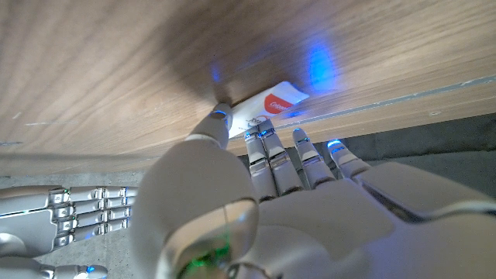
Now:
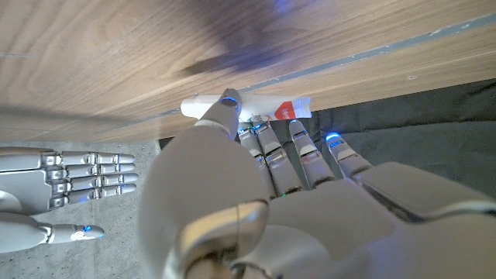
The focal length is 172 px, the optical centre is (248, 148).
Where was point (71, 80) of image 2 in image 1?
[104, 134]
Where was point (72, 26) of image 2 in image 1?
[116, 102]
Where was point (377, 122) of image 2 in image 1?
[395, 150]
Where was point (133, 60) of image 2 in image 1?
[165, 118]
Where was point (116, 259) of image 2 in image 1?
out of view
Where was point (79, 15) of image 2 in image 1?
[125, 95]
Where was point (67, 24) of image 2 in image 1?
[113, 101]
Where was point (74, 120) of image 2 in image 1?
[96, 159]
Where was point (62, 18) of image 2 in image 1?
[109, 98]
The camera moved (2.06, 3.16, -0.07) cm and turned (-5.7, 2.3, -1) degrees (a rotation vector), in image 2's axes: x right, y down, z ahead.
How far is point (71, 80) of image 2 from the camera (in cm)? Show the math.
In image 1: (104, 134)
Lens distortion: small, but non-square pixels can throw off triangulation
Estimated depth ~ 18.5 cm
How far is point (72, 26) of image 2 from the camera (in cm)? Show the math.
In image 1: (116, 102)
Lens distortion: small, but non-square pixels can throw off triangulation
Estimated depth ~ 11.6 cm
